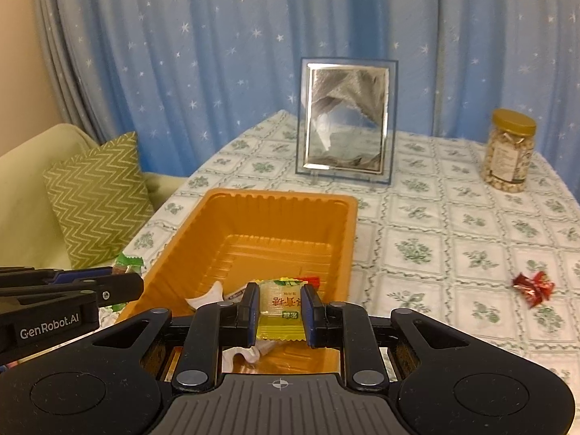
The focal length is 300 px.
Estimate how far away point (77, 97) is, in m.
1.018
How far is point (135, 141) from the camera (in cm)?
91.1
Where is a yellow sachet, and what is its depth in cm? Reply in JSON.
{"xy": [281, 313], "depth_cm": 12.5}
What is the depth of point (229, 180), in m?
0.577
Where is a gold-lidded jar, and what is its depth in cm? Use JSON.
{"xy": [510, 149], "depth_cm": 41.3}
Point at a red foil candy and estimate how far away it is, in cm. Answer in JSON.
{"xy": [532, 287], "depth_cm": 27.5}
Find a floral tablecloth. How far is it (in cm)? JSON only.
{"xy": [462, 262], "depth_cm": 34.8}
